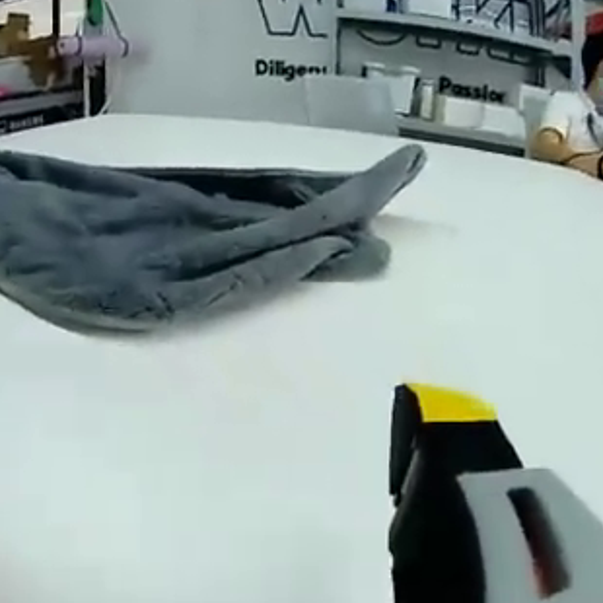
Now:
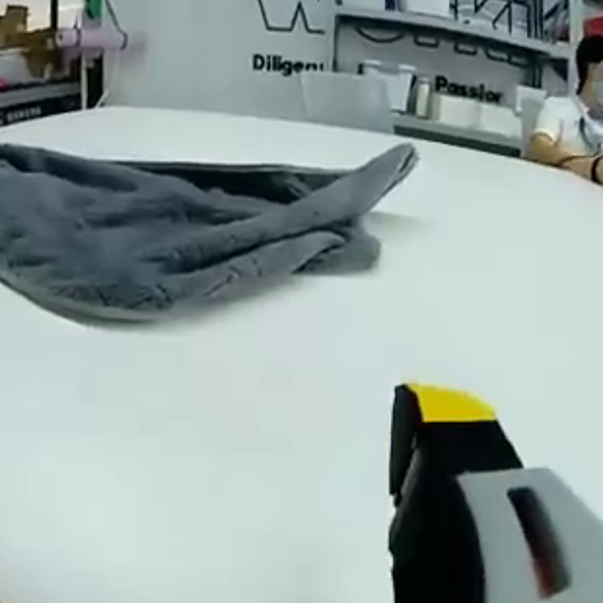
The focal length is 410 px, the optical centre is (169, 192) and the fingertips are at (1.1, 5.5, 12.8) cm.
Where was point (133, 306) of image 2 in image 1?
[133, 315]
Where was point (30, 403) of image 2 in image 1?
[26, 416]
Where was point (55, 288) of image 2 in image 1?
[52, 297]
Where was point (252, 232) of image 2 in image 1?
[257, 238]
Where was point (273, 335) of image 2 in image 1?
[279, 344]
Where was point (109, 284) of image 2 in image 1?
[108, 293]
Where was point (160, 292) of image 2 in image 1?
[161, 301]
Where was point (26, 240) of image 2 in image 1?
[23, 247]
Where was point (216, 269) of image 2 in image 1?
[219, 276]
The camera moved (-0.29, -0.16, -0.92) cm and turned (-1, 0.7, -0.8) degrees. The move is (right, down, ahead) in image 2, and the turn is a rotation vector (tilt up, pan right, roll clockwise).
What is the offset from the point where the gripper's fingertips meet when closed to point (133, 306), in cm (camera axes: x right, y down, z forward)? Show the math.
In image 1: (133, 315)
Lens distortion: small
With the camera's turn undone = (133, 315) rotated by (1, -0.7, 0.8) degrees = (126, 307)
Shift in x = 126 − 133 = -7 px, too small to triangulate
Depth by eye ≈ 25.5 cm
Right of the camera ≈ -2.3 cm
Down from the camera ≈ 7.3 cm
From the fingertips = (right, down, depth) − fingertips = (-2.3, 7.3, 25.5) − (1.1, 5.5, 12.8) = (-3.4, 1.8, 12.7) cm
If I closed now, would that point be between the fingertips? no
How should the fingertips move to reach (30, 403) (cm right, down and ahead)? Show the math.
In image 1: (26, 416)
Lens distortion: too large to triangulate
Depth by eye ≈ 18.6 cm
Right of the camera ≈ -7.3 cm
Down from the camera ≈ 11.1 cm
From the fingertips = (right, down, depth) − fingertips = (-7.3, 11.1, 18.6) − (1.1, 5.5, 12.8) = (-8.4, 5.6, 5.8) cm
If I closed now, would that point be between the fingertips? no
